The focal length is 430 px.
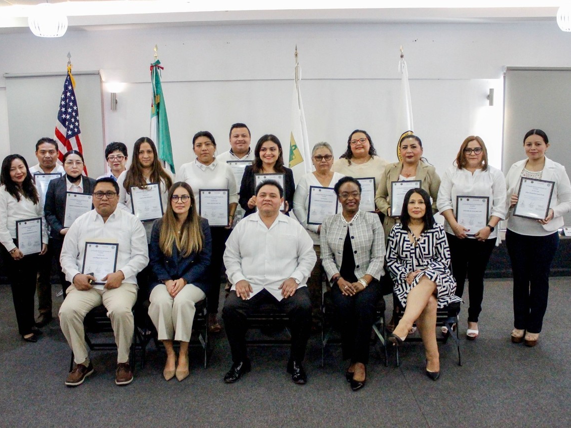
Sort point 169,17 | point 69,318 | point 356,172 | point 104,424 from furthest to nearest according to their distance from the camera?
point 169,17
point 356,172
point 69,318
point 104,424

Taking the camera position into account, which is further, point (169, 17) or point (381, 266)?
point (169, 17)

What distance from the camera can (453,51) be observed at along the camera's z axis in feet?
18.6

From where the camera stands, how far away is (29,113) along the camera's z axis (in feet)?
18.8

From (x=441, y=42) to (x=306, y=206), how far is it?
3560 mm

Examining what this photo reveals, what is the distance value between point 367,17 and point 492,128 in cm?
224

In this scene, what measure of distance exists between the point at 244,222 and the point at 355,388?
1.35 metres

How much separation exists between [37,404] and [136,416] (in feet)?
2.21

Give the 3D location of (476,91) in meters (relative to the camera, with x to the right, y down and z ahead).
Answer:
(2.55, -1.64, 5.75)

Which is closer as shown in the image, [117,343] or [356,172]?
[117,343]

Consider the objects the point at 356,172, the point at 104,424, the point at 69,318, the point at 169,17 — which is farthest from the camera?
the point at 169,17

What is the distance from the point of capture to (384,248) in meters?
3.19

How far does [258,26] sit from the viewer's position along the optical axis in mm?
5609

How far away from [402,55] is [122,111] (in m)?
3.77

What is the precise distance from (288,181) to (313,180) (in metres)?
0.22

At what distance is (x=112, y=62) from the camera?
18.6 feet

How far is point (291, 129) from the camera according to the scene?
5.72 meters

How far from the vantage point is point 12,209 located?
11.6 feet

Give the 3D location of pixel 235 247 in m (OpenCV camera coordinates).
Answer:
(-0.36, 0.24, 3.11)

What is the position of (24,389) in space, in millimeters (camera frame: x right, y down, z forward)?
(-1725, 1158, 2801)

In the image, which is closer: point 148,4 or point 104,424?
point 104,424

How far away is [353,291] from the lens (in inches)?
117

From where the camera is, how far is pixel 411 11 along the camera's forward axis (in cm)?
532
